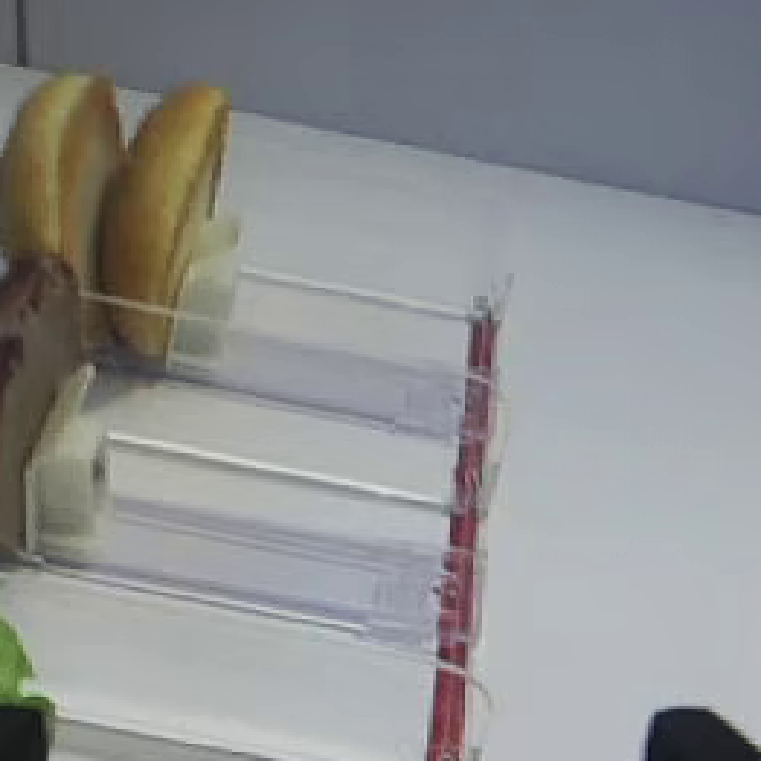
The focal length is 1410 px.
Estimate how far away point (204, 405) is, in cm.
52.2
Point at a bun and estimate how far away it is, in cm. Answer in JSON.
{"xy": [164, 193], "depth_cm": 47.2}
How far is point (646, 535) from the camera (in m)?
0.508
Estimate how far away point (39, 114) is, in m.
0.466
